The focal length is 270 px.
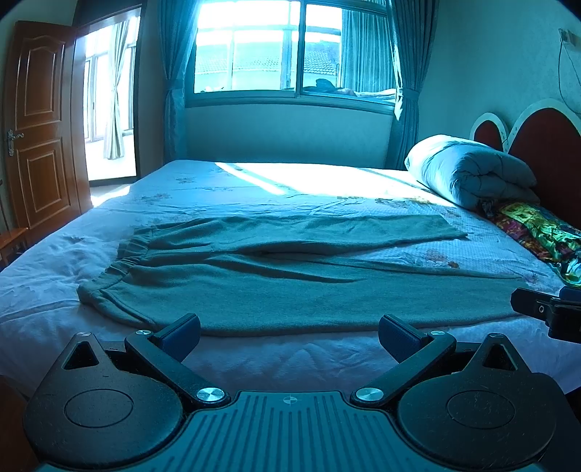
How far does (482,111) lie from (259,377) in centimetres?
191.3

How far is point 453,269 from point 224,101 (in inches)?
71.64

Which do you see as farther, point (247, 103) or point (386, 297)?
point (247, 103)

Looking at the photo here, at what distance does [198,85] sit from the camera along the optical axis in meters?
1.698

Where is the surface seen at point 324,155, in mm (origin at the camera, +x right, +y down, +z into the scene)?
(243, -691, 1846)

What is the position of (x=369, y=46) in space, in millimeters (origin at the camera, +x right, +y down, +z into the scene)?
(681, -1773, 1769)

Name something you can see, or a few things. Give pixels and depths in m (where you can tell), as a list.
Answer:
- headboard (545, 145)
- bed (327, 356): 0.301 m
- colourful cloth (541, 232)
- rolled quilt (468, 171): 0.850 m
- wooden door (40, 123)
- window (291, 47)

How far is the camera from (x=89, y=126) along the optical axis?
2.842 m

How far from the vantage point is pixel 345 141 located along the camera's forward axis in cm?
182.4

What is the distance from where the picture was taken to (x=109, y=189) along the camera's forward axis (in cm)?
291.7

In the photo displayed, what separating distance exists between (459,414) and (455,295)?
17.70 inches

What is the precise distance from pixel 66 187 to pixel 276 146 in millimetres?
1835

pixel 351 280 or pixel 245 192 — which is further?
pixel 245 192

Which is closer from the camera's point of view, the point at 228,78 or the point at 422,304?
the point at 422,304

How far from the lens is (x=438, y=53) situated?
1.405 m

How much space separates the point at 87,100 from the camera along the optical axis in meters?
2.648

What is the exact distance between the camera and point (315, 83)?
6.460ft

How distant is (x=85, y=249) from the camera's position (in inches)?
19.18
